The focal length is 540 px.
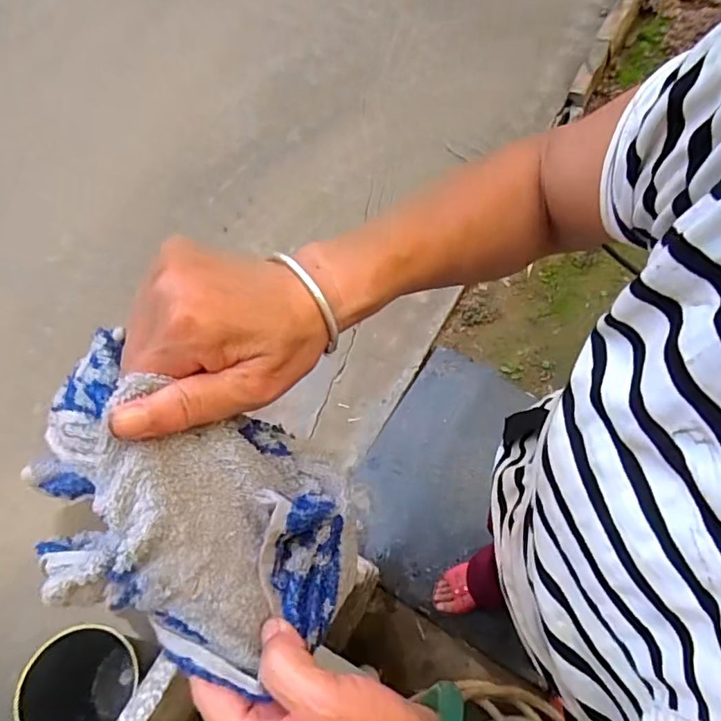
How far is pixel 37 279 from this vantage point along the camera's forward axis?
1779mm

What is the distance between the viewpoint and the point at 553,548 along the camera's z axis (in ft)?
1.05

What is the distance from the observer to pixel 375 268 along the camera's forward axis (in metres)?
0.30

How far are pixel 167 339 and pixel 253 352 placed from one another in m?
0.04

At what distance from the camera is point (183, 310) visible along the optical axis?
24.0cm

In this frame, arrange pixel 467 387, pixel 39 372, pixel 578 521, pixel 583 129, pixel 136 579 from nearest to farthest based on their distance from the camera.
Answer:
pixel 136 579
pixel 578 521
pixel 583 129
pixel 467 387
pixel 39 372

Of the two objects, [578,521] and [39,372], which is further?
[39,372]

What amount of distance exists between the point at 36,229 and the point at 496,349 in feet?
4.68

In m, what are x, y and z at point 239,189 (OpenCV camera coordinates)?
(-0.362, -0.522, 1.751)

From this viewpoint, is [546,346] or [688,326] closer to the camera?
[688,326]

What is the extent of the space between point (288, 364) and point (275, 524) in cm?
7.5

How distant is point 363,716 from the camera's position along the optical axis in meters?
0.22

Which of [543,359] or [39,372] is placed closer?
[543,359]

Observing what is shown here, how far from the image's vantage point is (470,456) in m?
1.40

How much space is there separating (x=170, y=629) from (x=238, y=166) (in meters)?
1.69

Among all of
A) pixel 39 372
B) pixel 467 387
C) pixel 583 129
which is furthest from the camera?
pixel 39 372

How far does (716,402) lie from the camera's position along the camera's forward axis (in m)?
0.21

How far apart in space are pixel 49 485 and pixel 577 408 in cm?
28.2

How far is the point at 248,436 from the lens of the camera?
27.2 cm

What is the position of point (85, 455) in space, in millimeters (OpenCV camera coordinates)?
(-131, 47, 276)

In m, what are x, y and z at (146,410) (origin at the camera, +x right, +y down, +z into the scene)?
(-0.089, 0.022, 0.240)

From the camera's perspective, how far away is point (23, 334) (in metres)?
1.75

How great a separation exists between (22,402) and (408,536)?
46.16 inches
